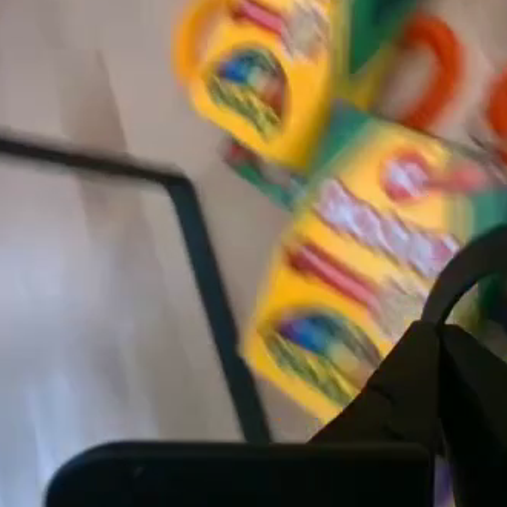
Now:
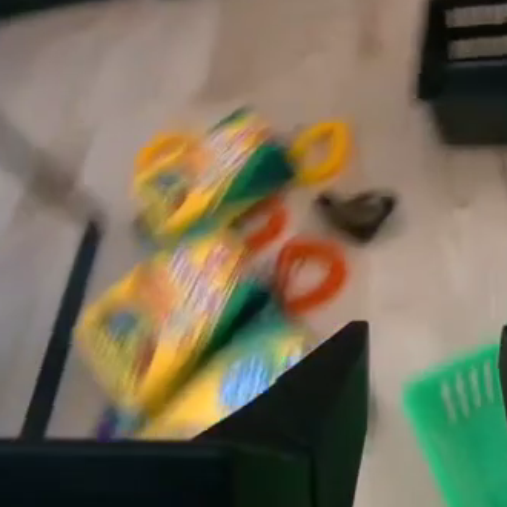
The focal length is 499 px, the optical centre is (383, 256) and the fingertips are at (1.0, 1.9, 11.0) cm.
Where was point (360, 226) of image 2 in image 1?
out of view
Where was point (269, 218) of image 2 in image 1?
[432, 56]
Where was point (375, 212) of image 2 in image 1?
out of view
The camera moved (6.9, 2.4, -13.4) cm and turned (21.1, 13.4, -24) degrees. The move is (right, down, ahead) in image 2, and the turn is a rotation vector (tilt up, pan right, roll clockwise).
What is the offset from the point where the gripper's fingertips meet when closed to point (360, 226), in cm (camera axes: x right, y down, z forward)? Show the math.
Match in image 1: out of view, so can't triangulate
Depth ≈ 32.0 cm
Right of the camera = (x − centre x) × depth ÷ focal length = (360 − 383) × 32.0 ÷ 499 = -1.5 cm
Down from the camera = (y − centre y) × depth ÷ focal length = (226 − 256) × 32.0 ÷ 499 = -1.9 cm
From the fingertips = (right, down, depth) − fingertips = (-1.5, -1.9, 32.0) − (1.0, 1.9, 11.0) = (-2.5, -3.8, 21.0) cm
Would closing now pinch that exact spot? no
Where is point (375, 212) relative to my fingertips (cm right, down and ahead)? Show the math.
Match in image 1: out of view, so can't triangulate
Depth ≈ 32.5 cm
Right of the camera = (x − centre x) × depth ÷ focal length = (375 − 383) × 32.5 ÷ 499 = -0.5 cm
Down from the camera = (y − centre y) × depth ÷ focal length = (212 − 256) × 32.5 ÷ 499 = -2.9 cm
From the fingertips = (right, down, depth) − fingertips = (-0.5, -2.9, 32.5) − (1.0, 1.9, 11.0) = (-1.5, -4.8, 21.5) cm
Would closing now pinch that exact spot? no
